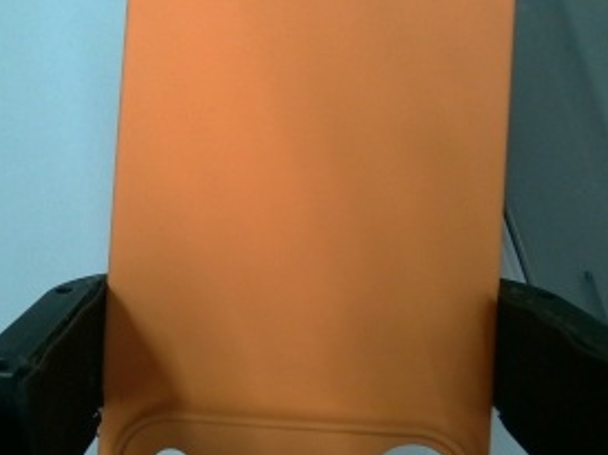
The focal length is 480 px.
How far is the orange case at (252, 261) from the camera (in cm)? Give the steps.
True span ~ 6.4 cm
Edge pixels: (110, 253), (496, 276)
Apparent span = sqrt((496 - 110)**2 + (276 - 253)**2) = 387 px
Distance = focal length * true span / apparent span = 480 * 6.4 / 387 = 7.9 cm
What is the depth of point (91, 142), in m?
0.158
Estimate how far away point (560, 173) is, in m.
0.154
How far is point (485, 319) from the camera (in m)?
0.080
